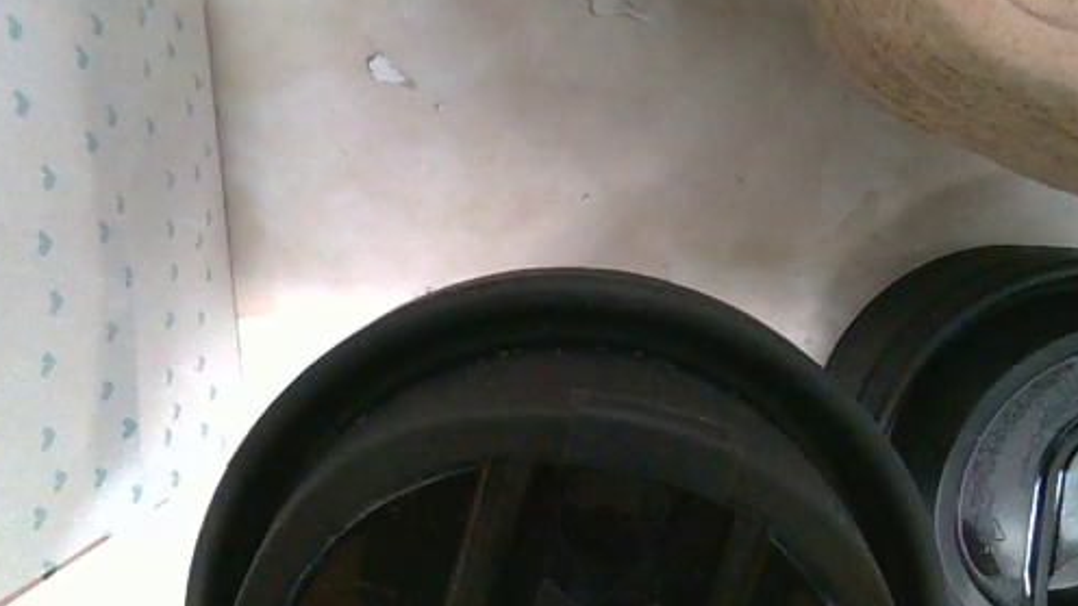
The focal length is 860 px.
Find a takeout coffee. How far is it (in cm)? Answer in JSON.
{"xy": [561, 604], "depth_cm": 7.8}
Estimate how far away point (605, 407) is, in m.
0.07
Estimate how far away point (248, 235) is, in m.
0.20
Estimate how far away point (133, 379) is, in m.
0.15
